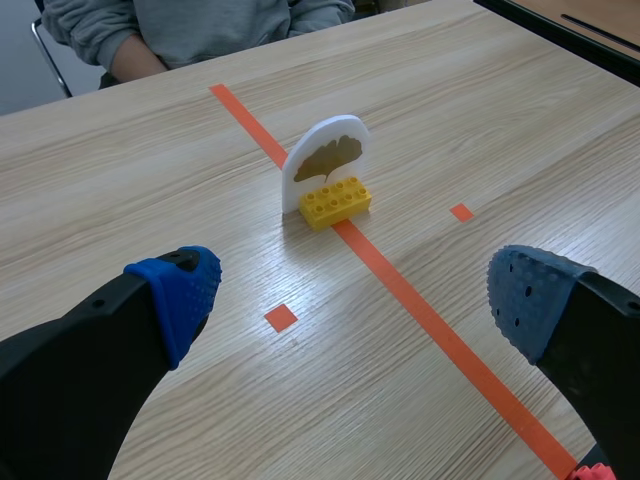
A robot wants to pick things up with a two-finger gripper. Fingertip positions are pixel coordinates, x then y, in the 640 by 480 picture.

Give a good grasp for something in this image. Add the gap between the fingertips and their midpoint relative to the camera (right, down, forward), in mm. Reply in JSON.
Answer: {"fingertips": [[297, 138], [375, 155]], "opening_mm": 70, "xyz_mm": [11, -88, 347]}

